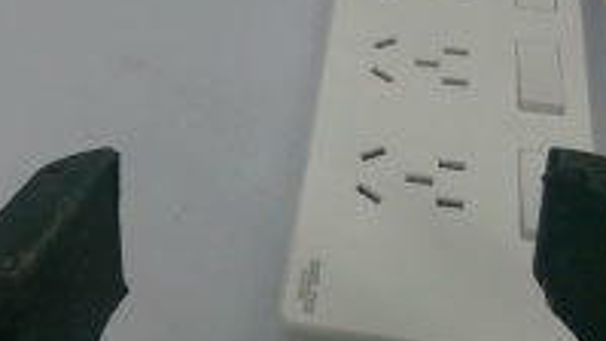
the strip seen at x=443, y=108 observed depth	0.209m
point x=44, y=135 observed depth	0.233m
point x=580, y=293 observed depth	0.092m
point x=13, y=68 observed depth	0.248m
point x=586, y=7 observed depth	0.262m
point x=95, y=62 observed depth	0.250m
